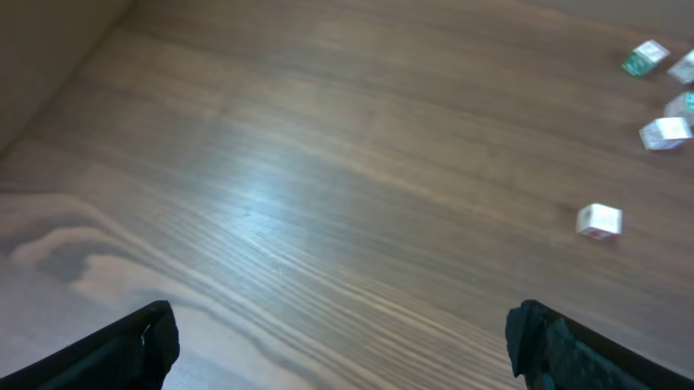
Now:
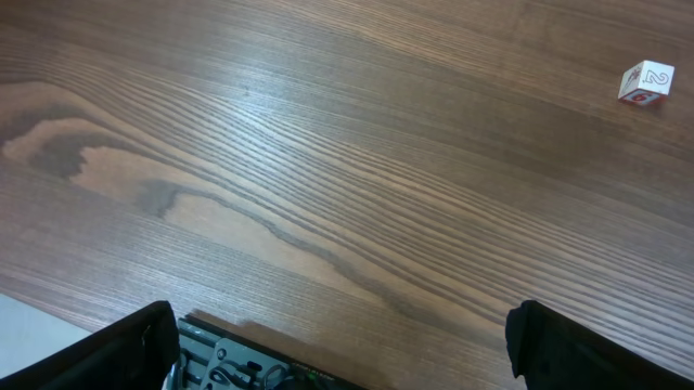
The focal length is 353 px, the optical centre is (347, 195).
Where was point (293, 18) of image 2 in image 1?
[294, 152]
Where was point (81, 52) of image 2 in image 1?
[107, 170]
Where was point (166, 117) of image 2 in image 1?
[172, 231]
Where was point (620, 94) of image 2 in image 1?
[578, 230]
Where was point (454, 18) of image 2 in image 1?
[432, 159]
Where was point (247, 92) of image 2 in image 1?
[248, 213]
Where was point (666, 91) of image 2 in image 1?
[616, 230]
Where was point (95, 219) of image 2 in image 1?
[86, 327]
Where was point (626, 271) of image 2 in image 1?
out of view
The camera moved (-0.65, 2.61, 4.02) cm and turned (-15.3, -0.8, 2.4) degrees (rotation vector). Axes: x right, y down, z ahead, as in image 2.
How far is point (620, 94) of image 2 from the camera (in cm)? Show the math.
In image 1: (578, 230)
Lens distortion: small
Corrected for the turn = (578, 230) rotated by (15.3, 0.8, -2.4) degrees = (588, 125)
Parallax in x = 588 - 620 = -32 px
Pixels from centre = 588 - 347 = 241 px
Depth = (focal length * move right - pixels from centre * move ahead) / parallax = (353 * (-0.65) - 241 * 4.02) / (-32) = (-229.45 - 968.82) / (-32) = -1198.27 / (-32) = 37.4 cm
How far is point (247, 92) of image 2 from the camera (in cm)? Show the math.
In image 1: (248, 213)
Lens distortion: small
Corrected for the turn = (248, 213) rotated by (15.3, 0.8, -2.4) degrees = (250, 122)
Parallax in y = 122 - 92 = 30 px
Pixels from centre = 122 - 195 = -73 px
Depth = (focal length * move down - pixels from centre * move ahead) / parallax = (353 * 2.61 - (-73) * 4.02) / 30 = (921.33 - (-293.46)) / 30 = 1214.79 / 30 = 40.5 cm
